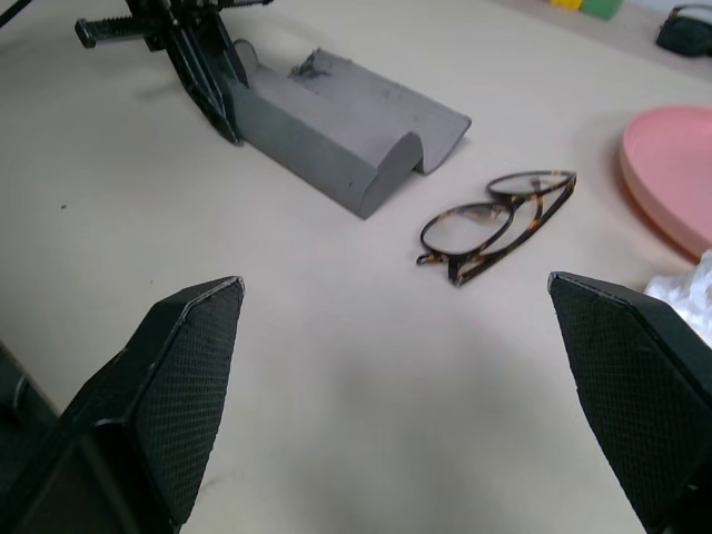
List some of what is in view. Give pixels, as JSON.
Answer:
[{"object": "glasses", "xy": [495, 223]}, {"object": "case", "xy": [346, 128]}]

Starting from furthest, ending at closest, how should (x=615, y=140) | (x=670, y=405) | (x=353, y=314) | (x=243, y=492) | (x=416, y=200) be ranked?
(x=615, y=140), (x=416, y=200), (x=353, y=314), (x=243, y=492), (x=670, y=405)

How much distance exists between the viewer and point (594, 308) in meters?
0.083

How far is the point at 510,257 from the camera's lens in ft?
0.821

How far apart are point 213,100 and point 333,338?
0.180 metres

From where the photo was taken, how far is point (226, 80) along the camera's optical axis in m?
0.290

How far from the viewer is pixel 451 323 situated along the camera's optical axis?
8.42 inches

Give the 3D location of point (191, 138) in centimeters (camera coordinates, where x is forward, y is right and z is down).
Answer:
(28.7, -10.3, -8.4)

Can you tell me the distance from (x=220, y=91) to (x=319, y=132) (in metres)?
0.077

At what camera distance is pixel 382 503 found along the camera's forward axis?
0.156 meters

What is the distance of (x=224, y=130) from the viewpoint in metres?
0.286

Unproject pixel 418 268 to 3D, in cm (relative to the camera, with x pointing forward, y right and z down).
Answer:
(23.7, 3.7, 0.2)

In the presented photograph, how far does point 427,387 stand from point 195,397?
132 millimetres

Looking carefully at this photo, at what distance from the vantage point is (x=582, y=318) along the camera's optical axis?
0.087 meters

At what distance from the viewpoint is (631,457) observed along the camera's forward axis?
2.79 inches

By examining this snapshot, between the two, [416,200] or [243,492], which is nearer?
[243,492]

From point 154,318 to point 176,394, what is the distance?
1.4cm

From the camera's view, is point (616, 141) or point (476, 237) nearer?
point (476, 237)
